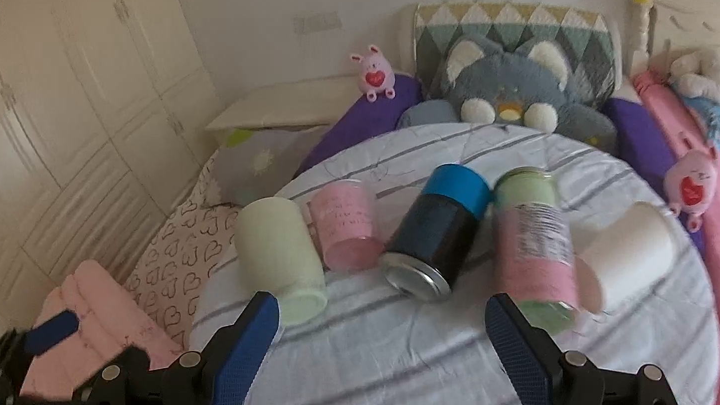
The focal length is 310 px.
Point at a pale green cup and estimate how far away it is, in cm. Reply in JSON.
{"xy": [281, 254], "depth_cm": 24.9}
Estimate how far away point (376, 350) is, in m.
0.234
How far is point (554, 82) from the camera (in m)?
0.700
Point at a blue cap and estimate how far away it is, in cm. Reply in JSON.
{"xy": [458, 185], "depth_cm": 26.2}
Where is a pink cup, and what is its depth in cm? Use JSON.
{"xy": [347, 225], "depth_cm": 27.1}
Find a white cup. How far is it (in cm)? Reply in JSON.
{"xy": [629, 256], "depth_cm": 17.8}
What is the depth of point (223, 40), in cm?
139.7
